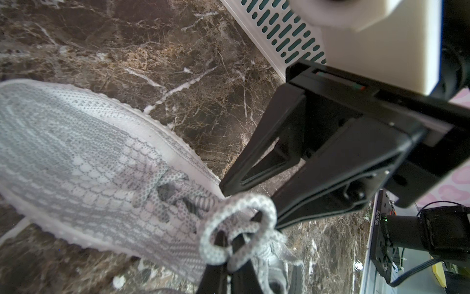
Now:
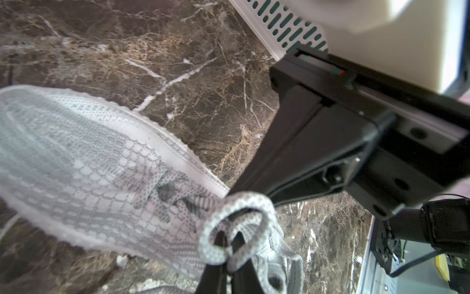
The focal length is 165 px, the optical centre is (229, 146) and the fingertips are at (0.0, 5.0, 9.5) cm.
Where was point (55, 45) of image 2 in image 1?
[52, 54]
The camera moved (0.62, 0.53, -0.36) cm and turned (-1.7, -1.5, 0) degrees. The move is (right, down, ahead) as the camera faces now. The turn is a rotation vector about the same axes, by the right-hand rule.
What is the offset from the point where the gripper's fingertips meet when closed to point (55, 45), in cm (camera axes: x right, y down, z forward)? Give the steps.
Match in image 1: (52, 54)
Lens distortion: small
Corrected for the turn = (52, 54) rotated by (1.7, 1.5, 0) degrees = (58, 50)
Shift in y = 50 - 45 = 5 px, too small to triangulate
Depth by eye ≈ 13.7 cm
Right of the camera ≈ -14.5 cm
Down from the camera ≈ -7.9 cm
From the fingertips = (right, down, depth) - fingertips = (-14.5, -7.9, 13.7) - (0.0, 5.0, 9.5) = (-14.5, -12.9, 4.2) cm
Would closing now pinch that exact spot? no
